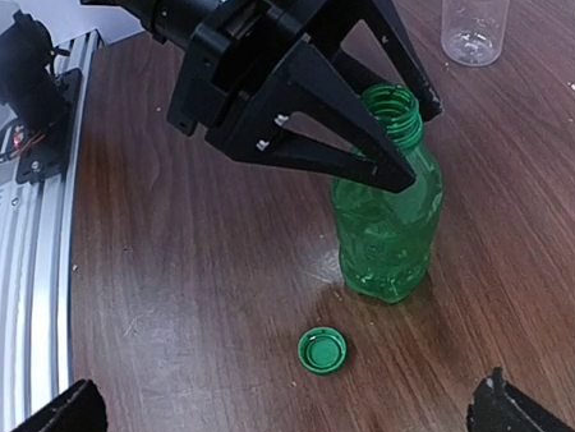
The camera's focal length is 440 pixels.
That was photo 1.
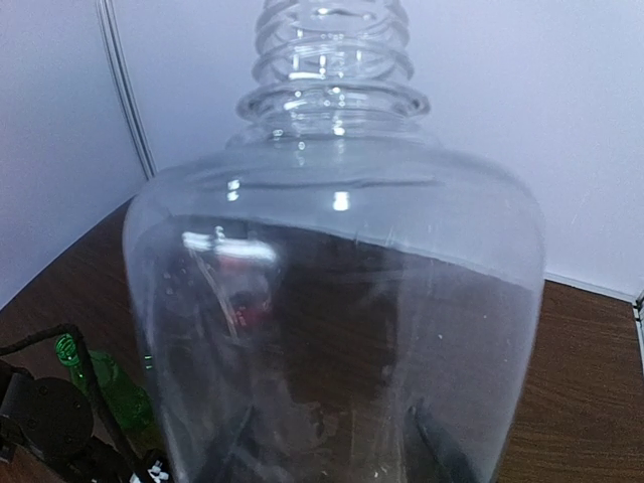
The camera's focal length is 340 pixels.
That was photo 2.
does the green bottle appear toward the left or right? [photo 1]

right

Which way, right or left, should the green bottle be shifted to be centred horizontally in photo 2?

right

